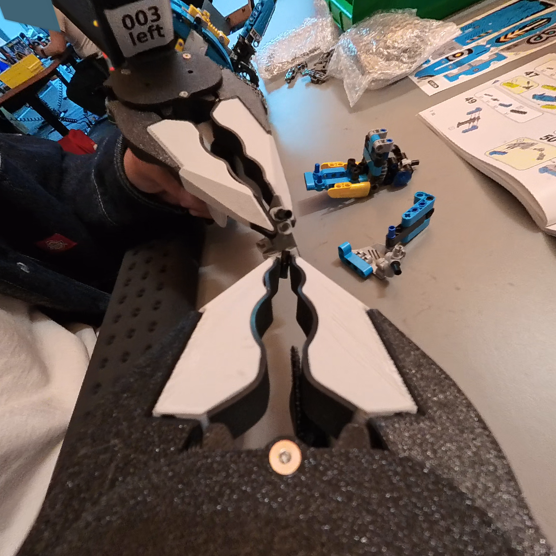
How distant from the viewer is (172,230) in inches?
12.06

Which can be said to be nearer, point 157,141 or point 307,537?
point 307,537

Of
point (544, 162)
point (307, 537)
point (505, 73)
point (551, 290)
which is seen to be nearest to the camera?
point (307, 537)

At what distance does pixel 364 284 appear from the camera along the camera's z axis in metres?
0.20

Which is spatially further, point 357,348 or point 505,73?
point 505,73

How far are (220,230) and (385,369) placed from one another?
265 millimetres

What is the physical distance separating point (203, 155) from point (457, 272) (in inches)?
7.22

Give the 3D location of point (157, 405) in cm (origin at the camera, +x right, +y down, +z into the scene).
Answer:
(-2.9, 3.1, 6.5)

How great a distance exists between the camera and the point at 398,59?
0.31 metres

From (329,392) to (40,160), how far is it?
41.4cm

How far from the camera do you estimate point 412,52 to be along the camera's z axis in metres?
0.30

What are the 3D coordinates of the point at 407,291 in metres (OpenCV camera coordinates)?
(0.094, 0.010, 0.188)

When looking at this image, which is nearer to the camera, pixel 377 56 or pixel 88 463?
pixel 88 463

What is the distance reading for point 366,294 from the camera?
0.650ft

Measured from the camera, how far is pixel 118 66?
19.7 centimetres

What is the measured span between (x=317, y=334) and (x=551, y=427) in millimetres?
138

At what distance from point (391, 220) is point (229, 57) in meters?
0.36

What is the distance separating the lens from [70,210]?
0.32 m

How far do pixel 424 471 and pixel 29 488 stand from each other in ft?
1.02

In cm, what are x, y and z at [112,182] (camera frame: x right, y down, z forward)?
(-16.5, -9.4, 28.0)

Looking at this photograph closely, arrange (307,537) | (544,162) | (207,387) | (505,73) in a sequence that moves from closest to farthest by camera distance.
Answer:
(307,537), (207,387), (544,162), (505,73)

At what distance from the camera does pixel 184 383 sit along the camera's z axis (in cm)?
7.0

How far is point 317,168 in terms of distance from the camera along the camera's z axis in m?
0.25
